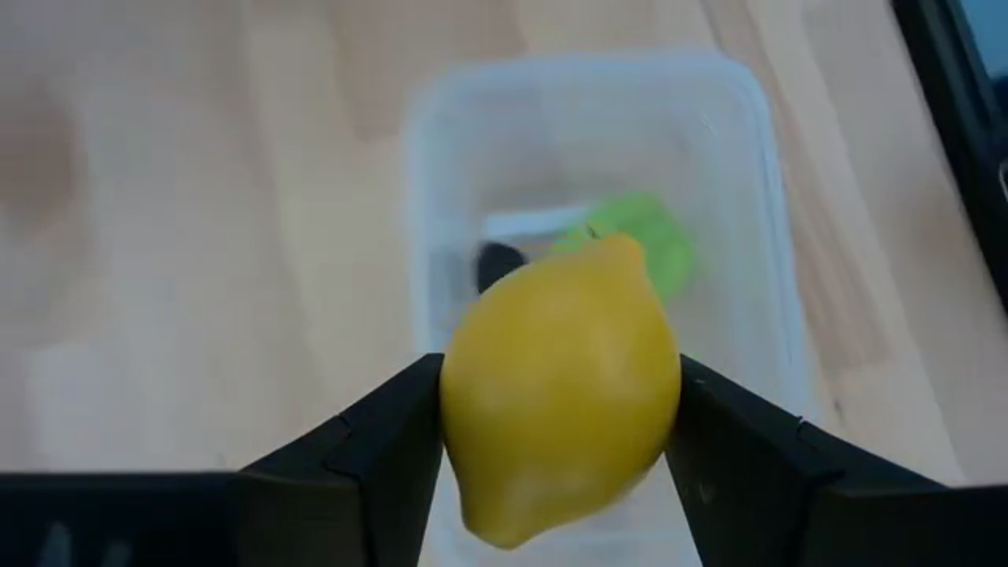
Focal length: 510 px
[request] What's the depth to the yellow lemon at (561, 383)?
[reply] Approximately 0.079 metres.
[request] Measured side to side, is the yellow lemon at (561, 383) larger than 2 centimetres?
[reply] Yes.
